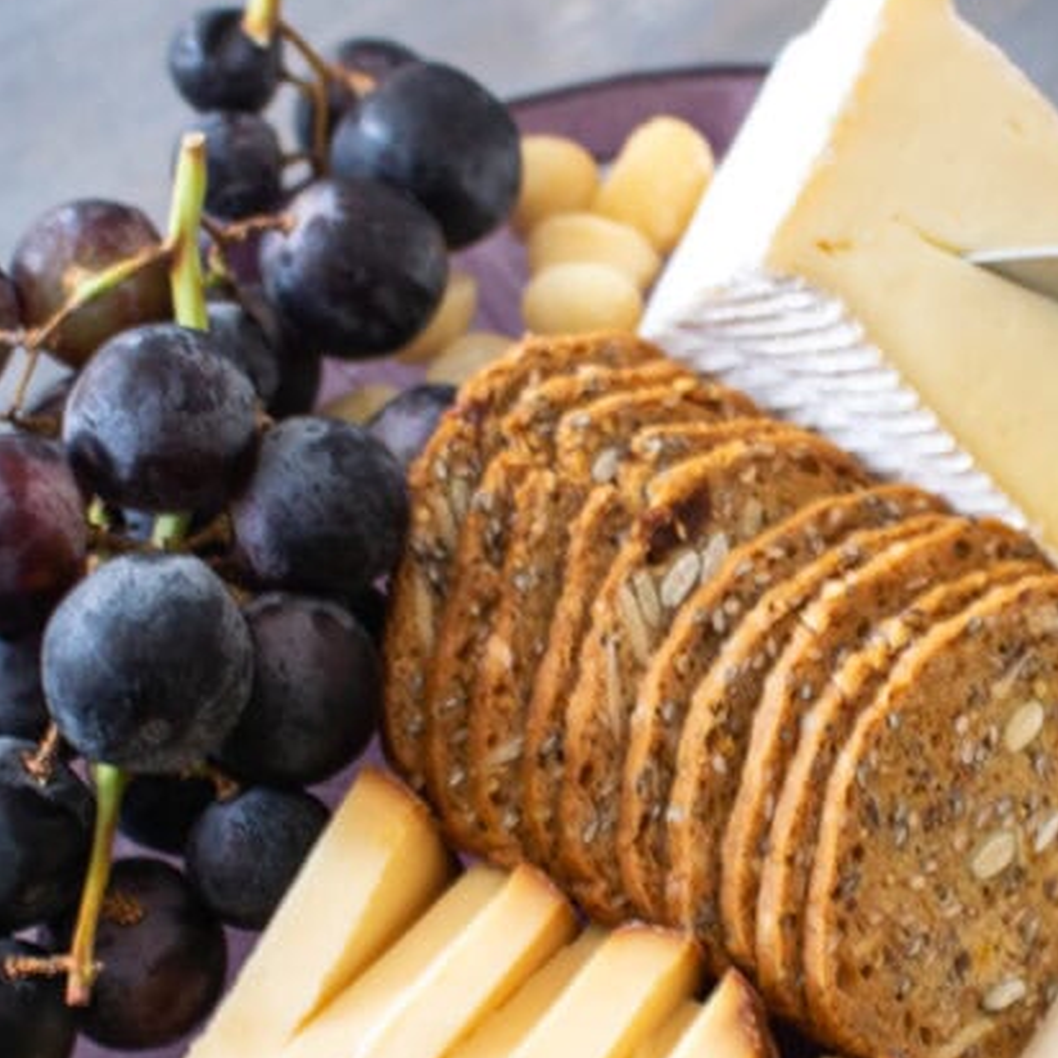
Comparing how far the point at (1007, 304) and the dark purple grape near (147, 666) are from the camera, the nearer is the dark purple grape near (147, 666).
The stack of crackers has a depth from the camera of 44 cm.
From the stack of crackers near (774, 702) to the dark purple grape near (147, 666) it is 7 cm.
